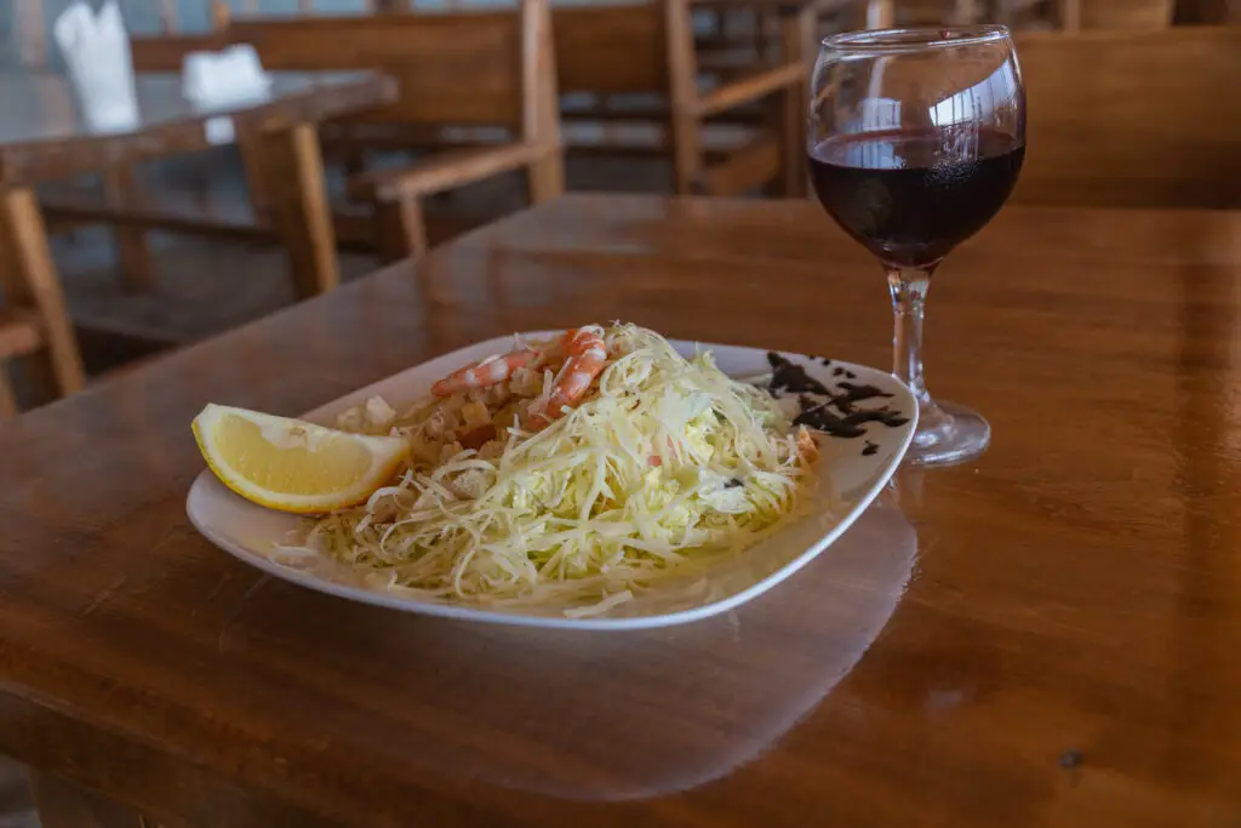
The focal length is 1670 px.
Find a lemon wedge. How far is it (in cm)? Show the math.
Position in the image: (295, 460)
Opposite edges: (195, 437), (392, 477)
Apparent size = √((392 − 195)² + (477 − 437)²) = 201 px
Real size ≈ 7.5 cm
Distance = focal length × real size ÷ apparent size = 1670 × 7.5 ÷ 201 = 62.3 cm
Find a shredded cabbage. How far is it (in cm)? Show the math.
Position in the image: (573, 485)
Opposite edges: (302, 541), (805, 437)
Apparent size = √((805 − 302)² + (541 − 437)²) = 514 px
Real size ≈ 18.4 cm
Distance = focal length × real size ÷ apparent size = 1670 × 18.4 ÷ 514 = 59.8 cm
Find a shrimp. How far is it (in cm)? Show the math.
Position in the image: (572, 373)
Opposite edges: (537, 429), (601, 327)
Apparent size = √((601 − 537)² + (429 − 327)²) = 120 px
Real size ≈ 4.5 cm
Distance = focal length × real size ÷ apparent size = 1670 × 4.5 ÷ 120 = 62.6 cm
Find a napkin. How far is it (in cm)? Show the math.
Position in the image: (223, 75)
Opposite edges: (182, 80), (266, 73)
Apparent size = √((266 − 182)² + (80 − 73)²) = 84 px
Real size ≈ 8.6 cm
Distance = focal length × real size ÷ apparent size = 1670 × 8.6 ÷ 84 = 171.0 cm
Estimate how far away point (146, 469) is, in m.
0.70
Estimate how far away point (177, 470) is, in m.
0.70
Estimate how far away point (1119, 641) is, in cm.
53.9
